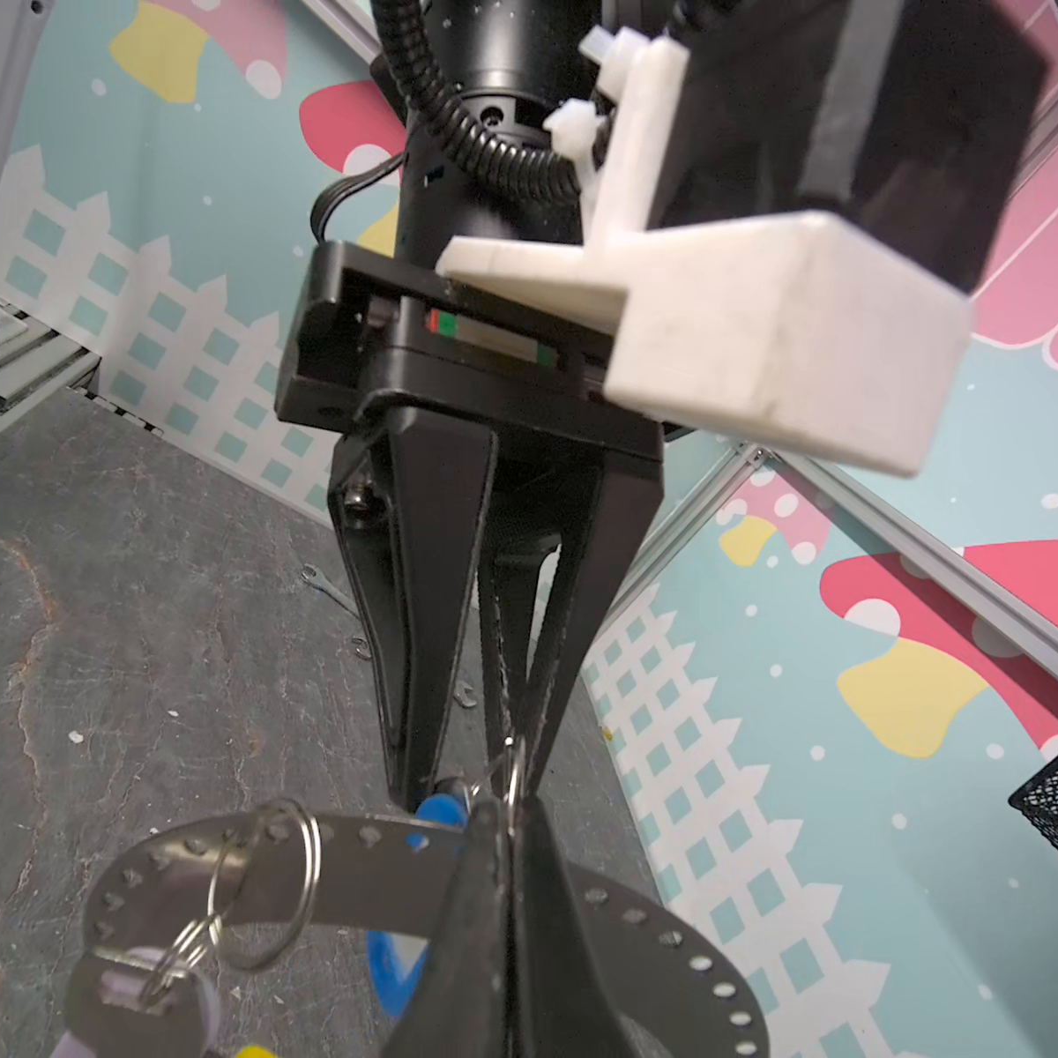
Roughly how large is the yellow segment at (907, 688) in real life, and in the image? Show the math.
Physical size ≈ 9.6 cm
Edge pixels: (873, 733), (938, 650)
Size in the image = √((938 − 873)² + (733 − 650)²) = 105 px
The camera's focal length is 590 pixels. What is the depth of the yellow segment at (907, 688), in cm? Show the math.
Depth = focal length × physical size ÷ size in the image = 590 × 9.6 ÷ 105 = 53.9 cm
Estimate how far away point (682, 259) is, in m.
0.07
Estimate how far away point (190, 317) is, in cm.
64.9
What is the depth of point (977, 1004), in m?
0.43
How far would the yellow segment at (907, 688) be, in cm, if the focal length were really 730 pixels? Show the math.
Depth = focal length × physical size ÷ size in the image = 730 × 9.6 ÷ 105 = 66.7 cm
